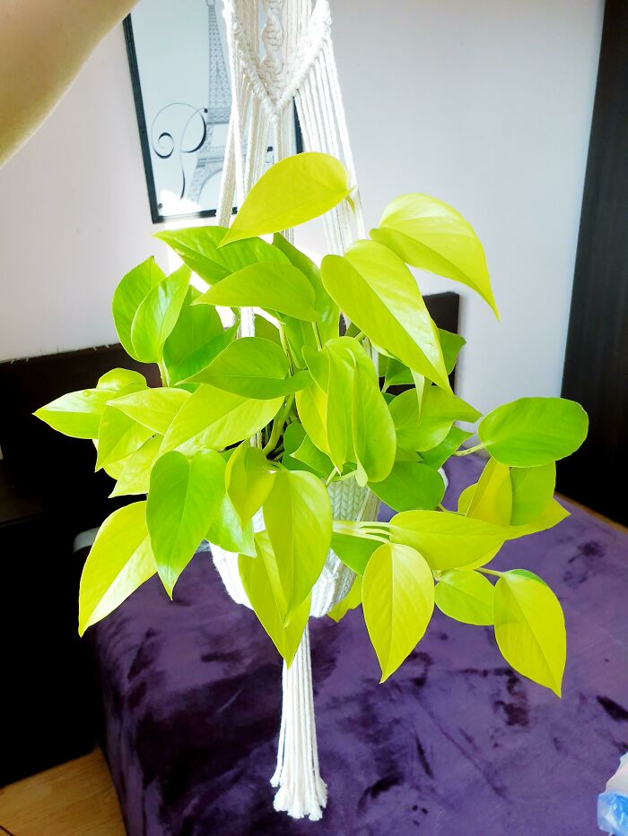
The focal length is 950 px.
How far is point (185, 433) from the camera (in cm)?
73.3
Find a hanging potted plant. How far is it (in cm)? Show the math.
Pixel: (318, 439)
Opposite edges: (170, 233), (555, 690)
Span in the image = √((555 - 170)² + (690 - 233)²) = 598 px
Real span ≈ 49.6 cm
Distance from the camera = focal length × real span / span in the image = 950 × 49.6 / 598 = 78.8 cm
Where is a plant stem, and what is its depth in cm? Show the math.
Pixel: (278, 425)
Opposite edges: (265, 454), (292, 392)
Span in the image = √((292 - 265)² + (454 - 392)²) = 68 px
Real span ≈ 6.2 cm
Distance from the camera = focal length × real span / span in the image = 950 × 6.2 / 68 = 86.6 cm
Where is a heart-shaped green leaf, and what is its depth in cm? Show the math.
Pixel: (385, 305)
Opposite edges: (345, 254), (449, 388)
Span in the image = √((449 - 345)² + (388 - 254)²) = 170 px
Real span ≈ 12.5 cm
Distance from the camera = focal length × real span / span in the image = 950 × 12.5 / 170 = 69.9 cm
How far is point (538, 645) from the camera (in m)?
0.820
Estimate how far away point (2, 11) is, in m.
0.573
